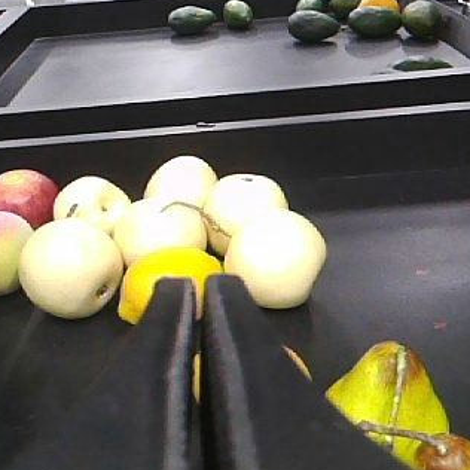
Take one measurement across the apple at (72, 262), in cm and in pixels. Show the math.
Physical span ≈ 8.0 cm
Opposite edges: (48, 312), (91, 224)
Span in pixels = sqrt((91 - 48)^2 + (312 - 224)^2) = 98 px
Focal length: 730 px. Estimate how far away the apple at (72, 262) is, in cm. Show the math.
Distance = focal length * physical span / span in pixels = 730 * 8.0 / 98 = 59.6 cm
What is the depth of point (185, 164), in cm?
73.5
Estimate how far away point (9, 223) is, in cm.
67.9
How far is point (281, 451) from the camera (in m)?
0.070
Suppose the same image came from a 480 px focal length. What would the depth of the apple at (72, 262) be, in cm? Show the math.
Distance = focal length * physical span / span in pixels = 480 * 8.0 / 98 = 39.2 cm
